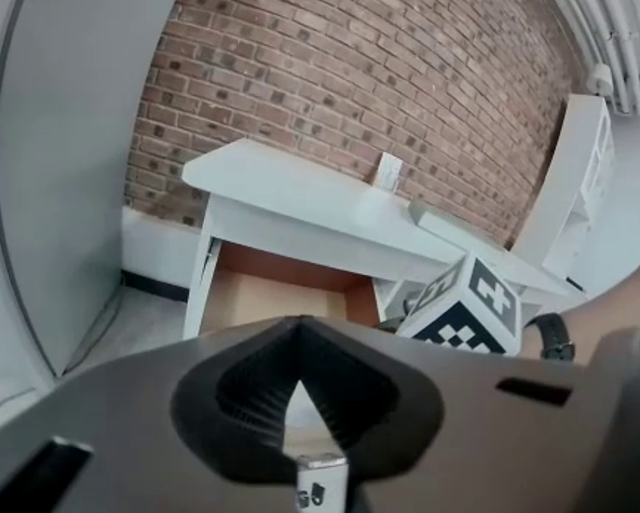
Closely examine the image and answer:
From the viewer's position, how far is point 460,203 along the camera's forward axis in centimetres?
102.1

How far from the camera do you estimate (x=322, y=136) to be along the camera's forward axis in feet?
2.28

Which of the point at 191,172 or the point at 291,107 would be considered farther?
the point at 291,107

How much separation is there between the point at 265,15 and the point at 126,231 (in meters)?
0.91

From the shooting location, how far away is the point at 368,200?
434 mm

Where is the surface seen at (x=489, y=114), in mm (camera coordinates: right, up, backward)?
(840, 628, -802)

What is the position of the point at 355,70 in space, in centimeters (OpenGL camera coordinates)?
(13.7, 62.0, -59.1)

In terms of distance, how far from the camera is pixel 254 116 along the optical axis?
600 mm

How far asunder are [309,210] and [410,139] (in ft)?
2.59

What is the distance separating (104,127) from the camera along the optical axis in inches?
13.12

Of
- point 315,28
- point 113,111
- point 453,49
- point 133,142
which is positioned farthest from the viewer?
point 453,49

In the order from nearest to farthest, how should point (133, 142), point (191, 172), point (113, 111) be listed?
point (191, 172), point (113, 111), point (133, 142)

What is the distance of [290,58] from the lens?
1.720ft

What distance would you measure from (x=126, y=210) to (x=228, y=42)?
68.6 cm

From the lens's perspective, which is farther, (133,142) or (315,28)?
(133,142)

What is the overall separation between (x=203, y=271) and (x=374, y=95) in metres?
0.79

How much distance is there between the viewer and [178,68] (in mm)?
448

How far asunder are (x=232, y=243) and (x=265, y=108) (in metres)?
0.52

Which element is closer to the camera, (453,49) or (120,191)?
(120,191)

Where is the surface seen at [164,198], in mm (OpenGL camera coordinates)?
(-549, 187, -661)

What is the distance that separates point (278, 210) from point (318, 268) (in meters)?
0.23

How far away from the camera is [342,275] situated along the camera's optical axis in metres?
0.44

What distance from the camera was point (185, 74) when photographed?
1.527 feet
